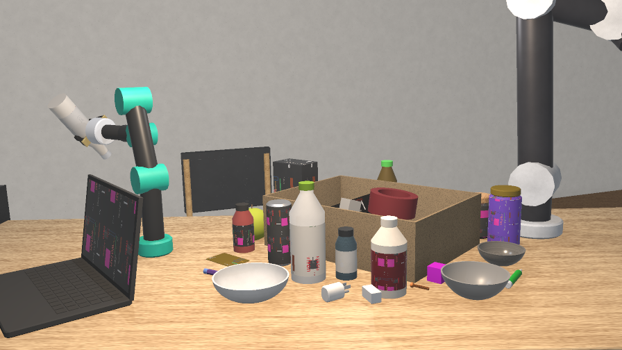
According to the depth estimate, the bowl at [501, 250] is 1.20 meters from the camera.
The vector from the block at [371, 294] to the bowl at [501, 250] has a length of 0.38 meters.
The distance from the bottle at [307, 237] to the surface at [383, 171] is 0.45 meters.
